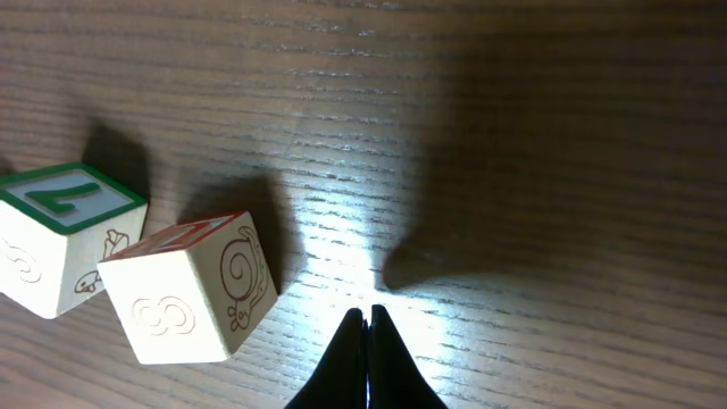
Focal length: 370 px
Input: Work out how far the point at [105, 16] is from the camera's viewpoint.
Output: Estimated at 0.104 meters.
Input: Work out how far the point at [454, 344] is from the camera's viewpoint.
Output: Estimated at 0.106 meters.
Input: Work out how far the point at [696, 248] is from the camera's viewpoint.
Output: Estimated at 0.083 meters.
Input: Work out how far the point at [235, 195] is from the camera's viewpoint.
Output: Estimated at 0.110 meters.
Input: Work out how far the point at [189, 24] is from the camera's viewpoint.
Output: Estimated at 0.098 meters.
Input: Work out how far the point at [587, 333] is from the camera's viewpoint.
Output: Estimated at 0.095 meters.
